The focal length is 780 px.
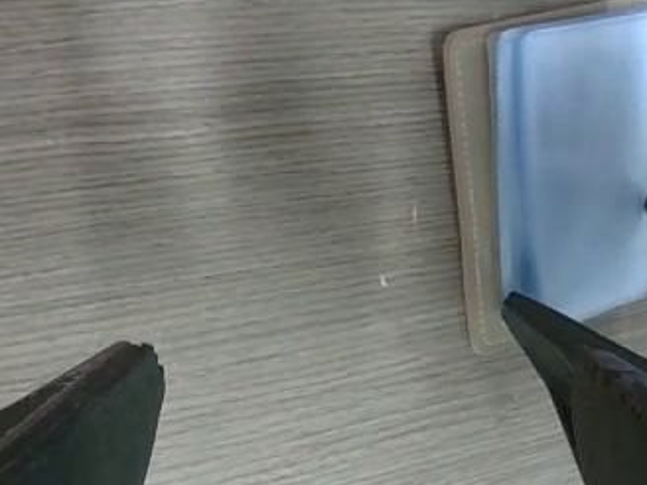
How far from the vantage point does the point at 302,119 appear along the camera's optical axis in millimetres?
216

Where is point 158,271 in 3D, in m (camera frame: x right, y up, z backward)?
(-0.044, -0.008, -0.213)

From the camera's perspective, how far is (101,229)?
0.206 meters

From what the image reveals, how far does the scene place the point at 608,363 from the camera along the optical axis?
12.7 centimetres

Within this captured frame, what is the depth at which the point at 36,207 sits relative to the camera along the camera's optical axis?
0.200 m

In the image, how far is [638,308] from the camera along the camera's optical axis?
0.270m

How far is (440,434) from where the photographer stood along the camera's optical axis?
0.256 meters

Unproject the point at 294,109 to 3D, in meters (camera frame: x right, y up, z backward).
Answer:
(-0.008, 0.036, -0.215)

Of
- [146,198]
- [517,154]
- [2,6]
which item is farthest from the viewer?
[517,154]

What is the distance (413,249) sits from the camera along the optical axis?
23.6 centimetres

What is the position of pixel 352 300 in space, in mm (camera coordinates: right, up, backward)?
(9, -18, -234)

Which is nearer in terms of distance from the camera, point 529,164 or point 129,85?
point 129,85

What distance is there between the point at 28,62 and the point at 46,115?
0.013 meters

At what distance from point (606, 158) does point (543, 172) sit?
0.078 feet

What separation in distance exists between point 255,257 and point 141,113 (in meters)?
0.050

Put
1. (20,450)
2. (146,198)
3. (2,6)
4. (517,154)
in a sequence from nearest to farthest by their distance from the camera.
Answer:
1. (20,450)
2. (2,6)
3. (146,198)
4. (517,154)

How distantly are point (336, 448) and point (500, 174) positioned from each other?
100mm

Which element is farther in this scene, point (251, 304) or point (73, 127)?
point (251, 304)

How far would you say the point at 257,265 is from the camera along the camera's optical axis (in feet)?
0.727

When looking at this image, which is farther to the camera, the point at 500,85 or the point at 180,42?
the point at 500,85

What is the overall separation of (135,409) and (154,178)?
85 millimetres

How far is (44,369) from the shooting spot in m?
0.210

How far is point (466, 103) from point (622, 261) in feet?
0.257
